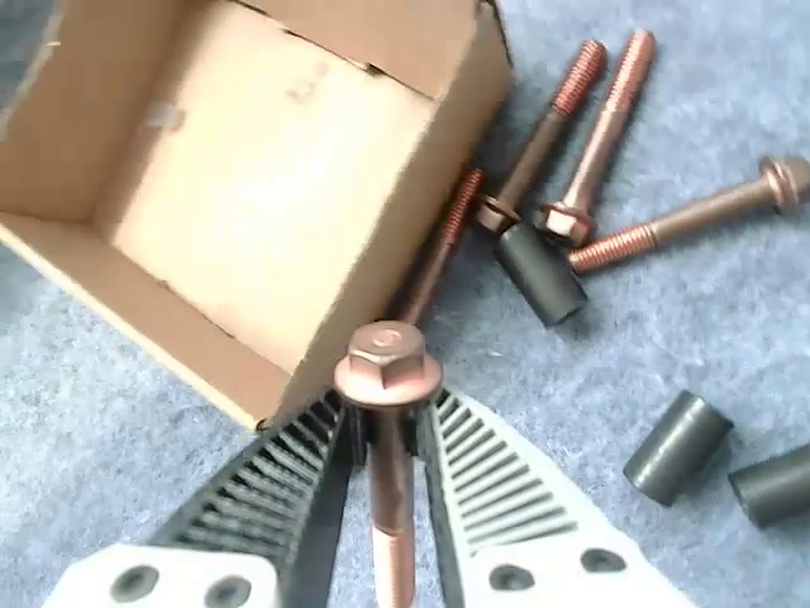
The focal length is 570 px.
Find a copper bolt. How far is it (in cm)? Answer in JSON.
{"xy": [496, 214], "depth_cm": 19.9}
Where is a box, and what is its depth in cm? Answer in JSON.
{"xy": [229, 174], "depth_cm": 24.7}
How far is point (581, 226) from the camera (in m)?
0.19
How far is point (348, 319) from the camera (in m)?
0.19
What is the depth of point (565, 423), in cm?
20.3
